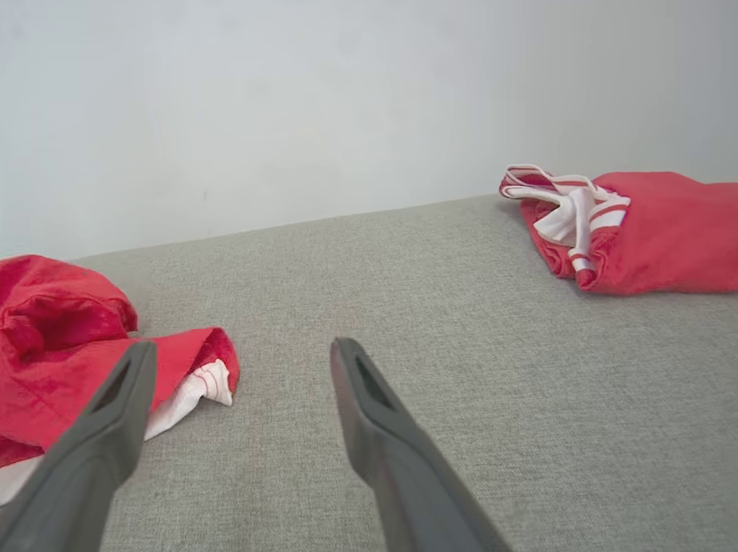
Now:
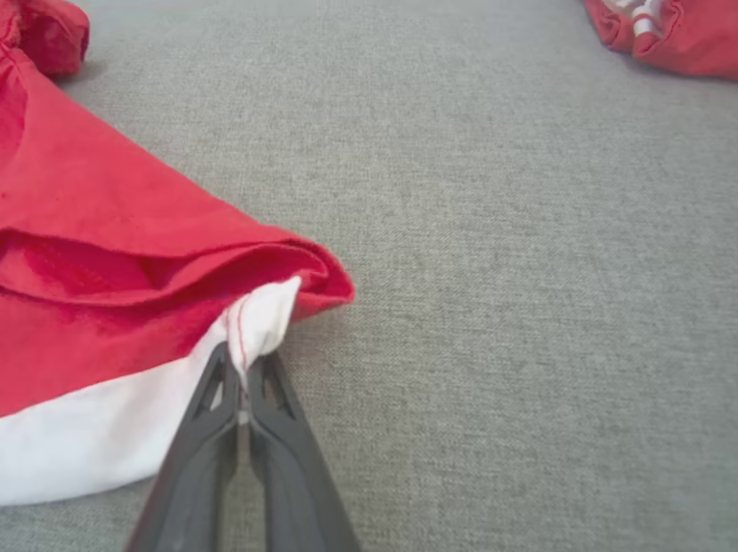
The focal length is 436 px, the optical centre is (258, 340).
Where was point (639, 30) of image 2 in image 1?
[578, 267]
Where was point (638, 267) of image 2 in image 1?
[630, 495]
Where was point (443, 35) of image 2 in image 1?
[424, 282]
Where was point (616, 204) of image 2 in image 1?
[598, 436]
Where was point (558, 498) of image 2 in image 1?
out of view
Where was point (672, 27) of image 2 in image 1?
[602, 268]
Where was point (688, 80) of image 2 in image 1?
[627, 299]
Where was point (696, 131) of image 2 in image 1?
[645, 350]
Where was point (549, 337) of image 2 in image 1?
out of view
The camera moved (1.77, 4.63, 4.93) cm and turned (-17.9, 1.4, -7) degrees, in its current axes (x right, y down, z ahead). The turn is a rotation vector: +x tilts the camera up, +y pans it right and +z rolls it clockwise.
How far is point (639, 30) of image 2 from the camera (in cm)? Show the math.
Match in image 1: (578, 267)
Lens distortion: too large to triangulate
Depth by eye ~ 19.3 cm
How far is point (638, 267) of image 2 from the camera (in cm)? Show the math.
Match in image 1: (630, 495)
Lens distortion: too large to triangulate
Depth by eye ~ 13.1 cm
